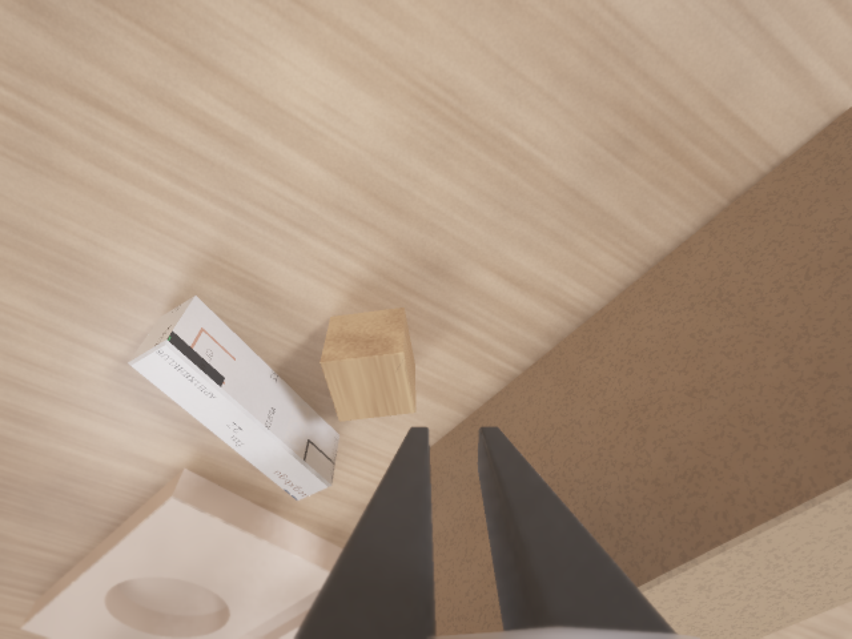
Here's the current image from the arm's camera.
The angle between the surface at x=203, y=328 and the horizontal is 90 degrees.
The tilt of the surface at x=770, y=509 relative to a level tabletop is 90 degrees.
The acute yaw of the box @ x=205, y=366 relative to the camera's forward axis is 29 degrees.
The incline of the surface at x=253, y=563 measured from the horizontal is 0 degrees.
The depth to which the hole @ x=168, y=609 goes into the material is 1.0 centimeters.
